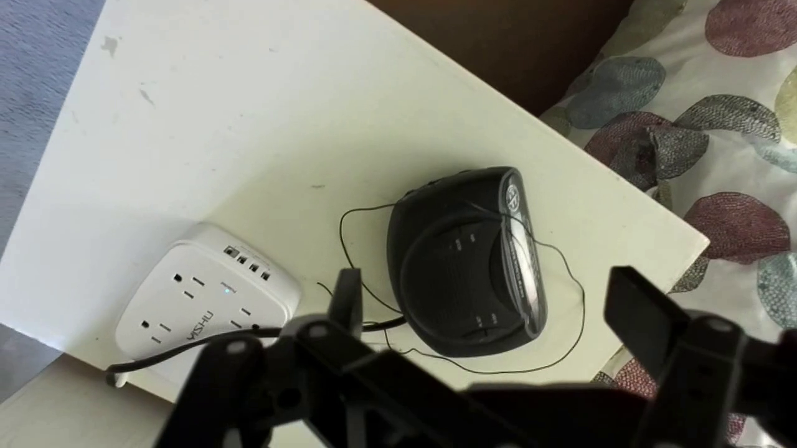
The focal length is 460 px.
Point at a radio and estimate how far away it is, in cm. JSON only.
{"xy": [461, 273], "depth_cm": 30.3}
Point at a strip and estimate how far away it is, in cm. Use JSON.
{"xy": [209, 292], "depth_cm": 31.5}
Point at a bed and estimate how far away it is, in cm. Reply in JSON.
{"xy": [741, 211], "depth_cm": 54.6}
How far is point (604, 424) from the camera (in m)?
0.086
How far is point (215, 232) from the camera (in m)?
0.338
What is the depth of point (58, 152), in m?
0.325
